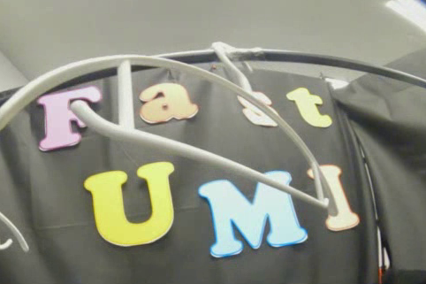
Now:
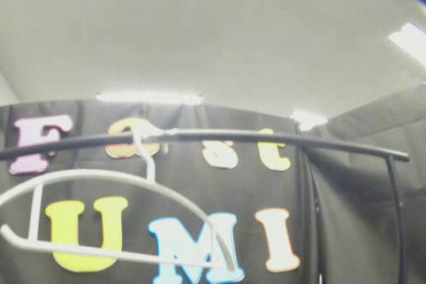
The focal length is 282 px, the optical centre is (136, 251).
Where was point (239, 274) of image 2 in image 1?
[302, 234]
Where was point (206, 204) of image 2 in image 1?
[256, 164]
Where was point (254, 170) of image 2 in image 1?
[298, 128]
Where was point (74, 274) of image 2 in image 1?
[124, 249]
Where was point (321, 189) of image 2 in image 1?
[366, 145]
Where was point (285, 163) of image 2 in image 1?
[326, 120]
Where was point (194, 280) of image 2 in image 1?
[255, 244]
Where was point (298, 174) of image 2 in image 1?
[341, 131]
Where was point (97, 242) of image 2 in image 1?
[146, 212]
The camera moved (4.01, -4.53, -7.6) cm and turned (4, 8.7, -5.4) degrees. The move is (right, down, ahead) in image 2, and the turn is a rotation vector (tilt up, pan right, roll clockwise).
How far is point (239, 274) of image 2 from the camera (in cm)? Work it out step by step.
In image 1: (302, 234)
Lens distortion: too large to triangulate
Depth by eye ≈ 104.4 cm
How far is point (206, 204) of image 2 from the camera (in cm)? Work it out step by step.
In image 1: (256, 164)
Lens distortion: too large to triangulate
Depth by eye ≈ 108.8 cm
